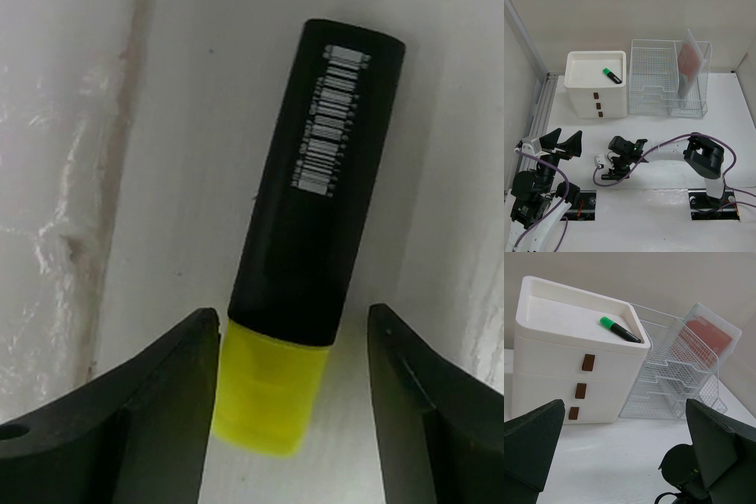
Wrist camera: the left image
Quick check: fingertips to the black highlighter at (318, 195), along the approach axis, how far?
13 mm
